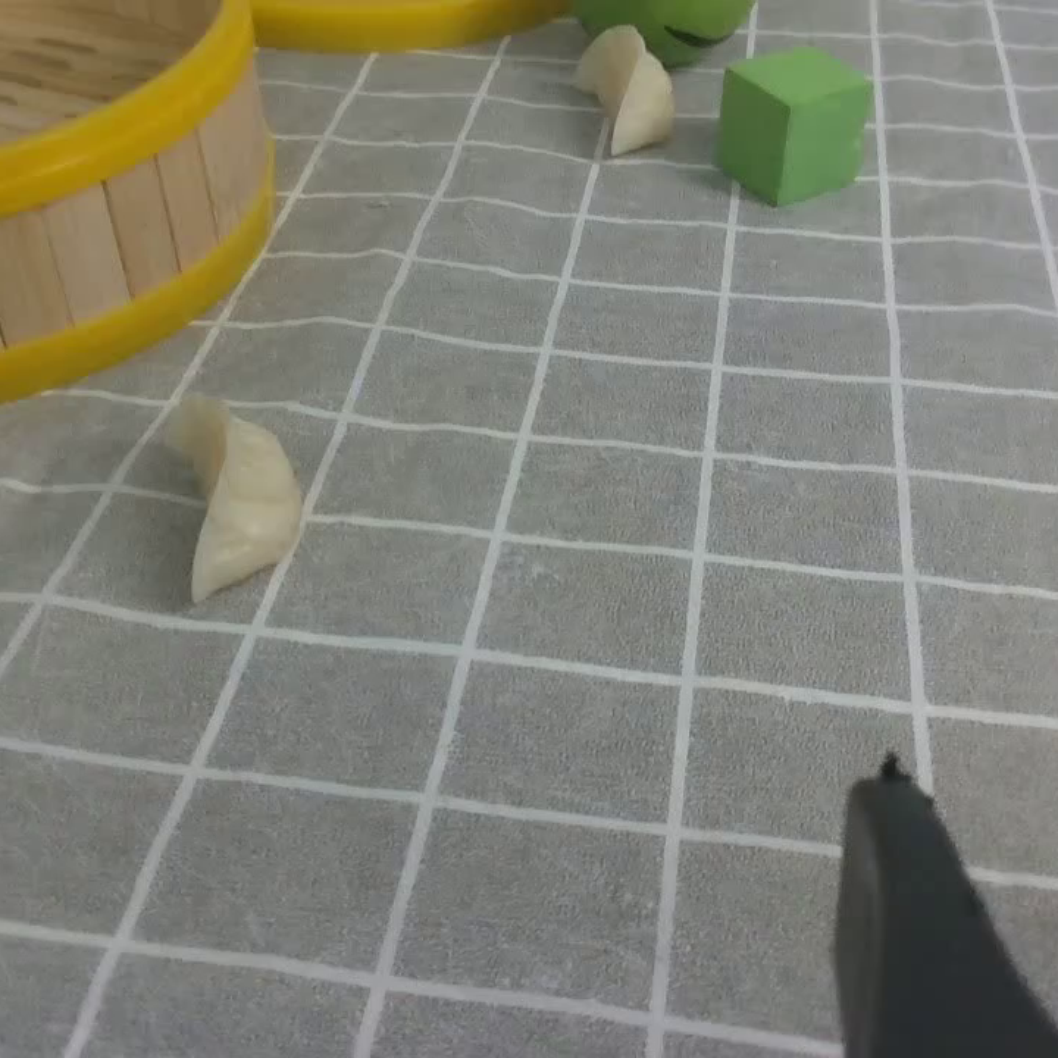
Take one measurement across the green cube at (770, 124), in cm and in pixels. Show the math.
Real size ~ 4.8 cm
Opposite edges: (719, 118), (865, 136)
Apparent size = sqrt((865 - 719)**2 + (136 - 118)**2) = 147 px
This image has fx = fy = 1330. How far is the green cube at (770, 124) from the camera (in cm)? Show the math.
Distance = focal length * real size / apparent size = 1330 * 4.8 / 147 = 43.4 cm
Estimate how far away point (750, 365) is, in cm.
37.7
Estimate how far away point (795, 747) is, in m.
0.276
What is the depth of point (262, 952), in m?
0.241
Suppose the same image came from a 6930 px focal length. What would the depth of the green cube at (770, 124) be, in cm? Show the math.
Distance = focal length * real size / apparent size = 6930 * 4.8 / 147 = 226.3 cm
